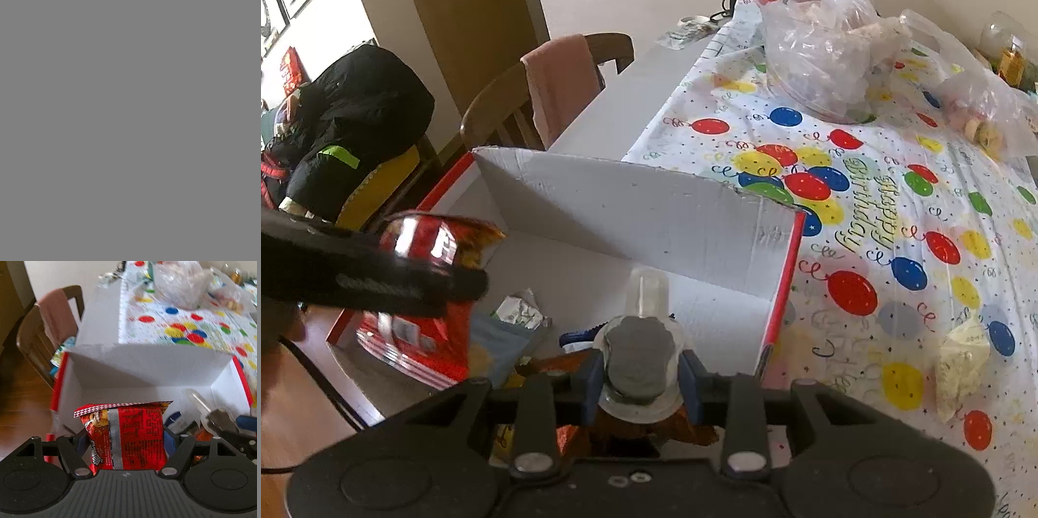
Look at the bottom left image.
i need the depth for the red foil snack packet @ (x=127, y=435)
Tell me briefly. Close to 10.4 centimeters.
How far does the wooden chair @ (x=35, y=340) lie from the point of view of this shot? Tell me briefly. I'd estimate 42.4 centimeters.
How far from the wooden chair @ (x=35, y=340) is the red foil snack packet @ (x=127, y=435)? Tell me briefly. The distance is about 50.2 centimeters.
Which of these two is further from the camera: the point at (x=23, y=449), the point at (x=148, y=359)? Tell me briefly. The point at (x=148, y=359), by depth.
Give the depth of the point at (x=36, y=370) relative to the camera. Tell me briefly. Depth: 44.9 centimeters.
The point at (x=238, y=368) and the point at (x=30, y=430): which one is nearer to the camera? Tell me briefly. Closer: the point at (x=238, y=368)
